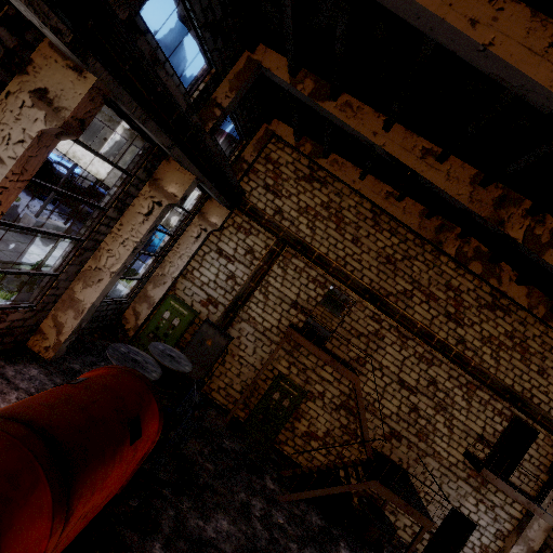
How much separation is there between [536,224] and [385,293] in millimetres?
5914

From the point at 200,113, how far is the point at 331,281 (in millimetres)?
7686

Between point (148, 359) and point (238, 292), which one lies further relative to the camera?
point (238, 292)

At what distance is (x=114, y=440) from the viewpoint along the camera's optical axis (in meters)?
5.94

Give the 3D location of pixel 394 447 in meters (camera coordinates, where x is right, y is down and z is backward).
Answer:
(4.69, 6.72, -13.48)

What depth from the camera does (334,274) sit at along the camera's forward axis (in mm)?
13814

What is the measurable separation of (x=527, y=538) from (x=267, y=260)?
47.3 feet

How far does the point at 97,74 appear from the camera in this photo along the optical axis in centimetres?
520

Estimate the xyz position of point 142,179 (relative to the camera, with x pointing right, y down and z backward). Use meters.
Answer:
(-3.54, -2.62, -9.52)

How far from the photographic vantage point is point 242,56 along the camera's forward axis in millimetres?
9675

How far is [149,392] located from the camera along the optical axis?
7.48 metres

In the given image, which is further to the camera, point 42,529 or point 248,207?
point 248,207

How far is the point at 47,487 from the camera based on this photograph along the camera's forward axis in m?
4.48

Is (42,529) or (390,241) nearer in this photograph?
(42,529)

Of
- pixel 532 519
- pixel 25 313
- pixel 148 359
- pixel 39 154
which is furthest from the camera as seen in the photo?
pixel 532 519

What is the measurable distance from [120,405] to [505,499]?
48.7 ft

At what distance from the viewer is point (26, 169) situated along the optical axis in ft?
18.0

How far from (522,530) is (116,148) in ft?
190

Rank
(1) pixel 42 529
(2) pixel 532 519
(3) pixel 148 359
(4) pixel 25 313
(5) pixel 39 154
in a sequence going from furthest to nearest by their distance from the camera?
(2) pixel 532 519
(3) pixel 148 359
(4) pixel 25 313
(5) pixel 39 154
(1) pixel 42 529

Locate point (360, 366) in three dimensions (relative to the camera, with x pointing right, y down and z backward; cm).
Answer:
(342, 357, -1369)

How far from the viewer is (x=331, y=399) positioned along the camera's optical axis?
13.8 m

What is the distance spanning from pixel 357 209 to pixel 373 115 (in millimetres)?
4957

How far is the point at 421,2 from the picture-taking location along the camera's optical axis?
4811 mm
